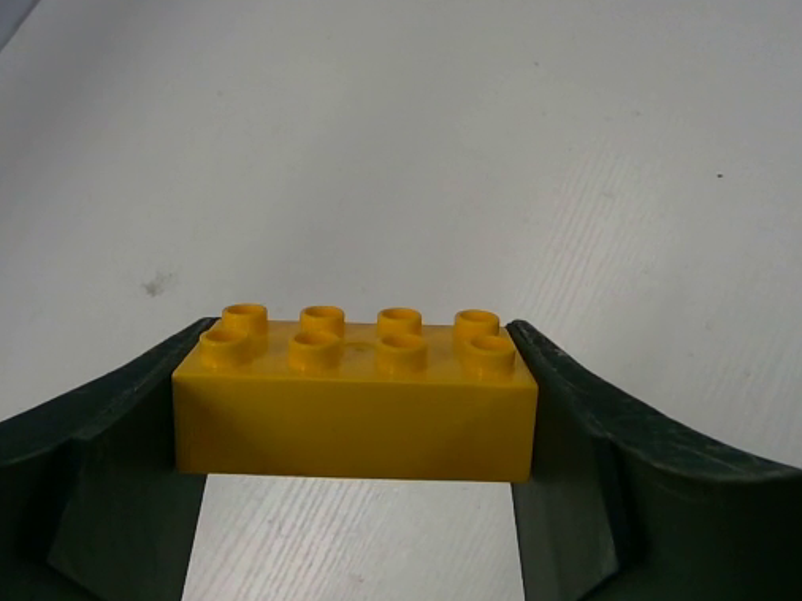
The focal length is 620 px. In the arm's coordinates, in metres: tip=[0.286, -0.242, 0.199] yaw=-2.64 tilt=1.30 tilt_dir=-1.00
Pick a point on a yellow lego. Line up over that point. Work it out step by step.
Yellow lego: pixel (314, 397)
Where the gripper would land: (357, 335)
Offset right in the image ≈ 0.003 m
Offset up in the image ≈ -0.022 m
Image right, in the arm's axes = (cos(yaw), sin(yaw)) = (cos(-2.64), sin(-2.64)) = (-0.877, -0.481)
Image up, in the arm's axes = (-sin(yaw), cos(yaw)) = (0.481, -0.877)
Move = offset right × image right + offset up × image up = 0.003 × (-0.877, -0.481) + (-0.022) × (0.481, -0.877) = (-0.013, 0.018) m
Goal = tip + move = (0.286, -0.242) + (-0.013, 0.018) = (0.273, -0.224) m
Length of the move = √((-0.013)² + 0.018²) = 0.022 m
Lined up before the move (within 0.02 m)? 0.022 ≥ 0.02, so no
